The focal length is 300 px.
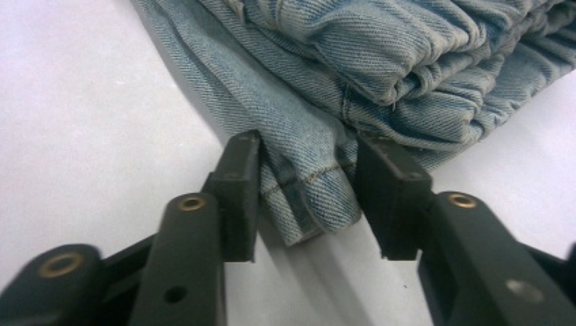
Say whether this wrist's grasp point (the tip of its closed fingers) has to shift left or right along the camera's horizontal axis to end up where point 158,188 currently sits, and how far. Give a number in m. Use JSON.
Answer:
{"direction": "left", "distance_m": 0.053}

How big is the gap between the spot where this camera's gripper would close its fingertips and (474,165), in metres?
0.079

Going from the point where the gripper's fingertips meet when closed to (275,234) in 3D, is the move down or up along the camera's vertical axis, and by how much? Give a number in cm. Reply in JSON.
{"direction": "down", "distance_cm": 1.8}

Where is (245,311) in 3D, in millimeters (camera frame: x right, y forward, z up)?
(-13, 88, -45)

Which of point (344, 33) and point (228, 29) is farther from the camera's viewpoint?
point (228, 29)

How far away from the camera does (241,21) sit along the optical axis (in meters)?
0.104

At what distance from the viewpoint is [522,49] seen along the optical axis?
12.4cm

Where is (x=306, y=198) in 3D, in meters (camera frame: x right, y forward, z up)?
(0.005, 0.075, -0.009)

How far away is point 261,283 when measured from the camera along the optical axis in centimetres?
9.3

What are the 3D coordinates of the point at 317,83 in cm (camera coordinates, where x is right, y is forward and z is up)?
(1.0, 10.4, 2.8)

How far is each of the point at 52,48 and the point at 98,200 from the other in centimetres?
7.0

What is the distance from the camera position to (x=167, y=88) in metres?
0.119

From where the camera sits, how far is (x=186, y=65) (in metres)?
0.117

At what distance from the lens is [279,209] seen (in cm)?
8.4

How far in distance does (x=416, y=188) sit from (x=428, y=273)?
0.018 metres

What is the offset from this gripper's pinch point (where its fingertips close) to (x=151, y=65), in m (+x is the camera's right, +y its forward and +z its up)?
(-0.065, 0.010, 0.047)

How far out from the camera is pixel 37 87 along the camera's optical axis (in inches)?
4.27

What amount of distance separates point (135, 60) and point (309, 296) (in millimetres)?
114

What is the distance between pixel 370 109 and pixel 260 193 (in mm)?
49

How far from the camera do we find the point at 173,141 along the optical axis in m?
0.109

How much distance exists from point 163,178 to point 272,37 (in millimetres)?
62

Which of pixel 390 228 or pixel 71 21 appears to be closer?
pixel 390 228

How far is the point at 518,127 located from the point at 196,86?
158 mm

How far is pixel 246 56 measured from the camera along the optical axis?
10.3 cm

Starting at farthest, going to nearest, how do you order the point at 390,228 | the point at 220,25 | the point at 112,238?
1. the point at 220,25
2. the point at 112,238
3. the point at 390,228

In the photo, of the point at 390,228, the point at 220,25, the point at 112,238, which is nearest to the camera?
the point at 390,228

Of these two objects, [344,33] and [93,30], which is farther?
[93,30]
